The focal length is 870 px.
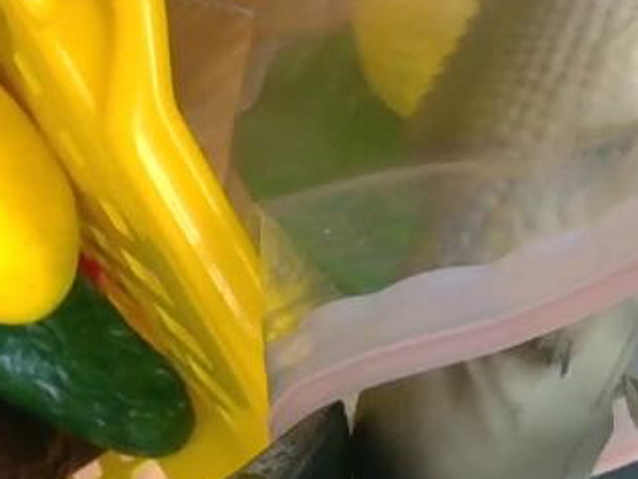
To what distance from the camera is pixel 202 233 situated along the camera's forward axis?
15.4 centimetres

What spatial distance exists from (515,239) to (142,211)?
6.8cm

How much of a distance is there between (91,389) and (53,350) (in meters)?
0.015

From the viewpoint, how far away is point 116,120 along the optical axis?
0.490 feet

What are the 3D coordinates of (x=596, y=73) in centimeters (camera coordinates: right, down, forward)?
(3.7, -2.2, 11.4)

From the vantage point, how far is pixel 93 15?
0.488 feet

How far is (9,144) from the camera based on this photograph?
218 millimetres

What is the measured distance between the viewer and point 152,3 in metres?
0.148

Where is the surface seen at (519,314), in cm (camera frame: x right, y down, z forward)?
(2.5, 0.9, 10.8)

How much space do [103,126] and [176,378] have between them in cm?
13.8

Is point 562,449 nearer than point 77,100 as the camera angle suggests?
Yes

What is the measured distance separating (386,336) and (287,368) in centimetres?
1.9

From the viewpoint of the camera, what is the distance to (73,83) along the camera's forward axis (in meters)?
0.152

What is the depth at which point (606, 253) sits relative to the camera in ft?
0.337

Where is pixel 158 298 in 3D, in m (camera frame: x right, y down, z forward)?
(-0.036, 0.014, 0.219)

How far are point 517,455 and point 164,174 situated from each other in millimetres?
73

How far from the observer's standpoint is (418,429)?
0.409 feet

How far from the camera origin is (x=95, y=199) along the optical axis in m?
0.216

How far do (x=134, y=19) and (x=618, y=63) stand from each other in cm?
7.5
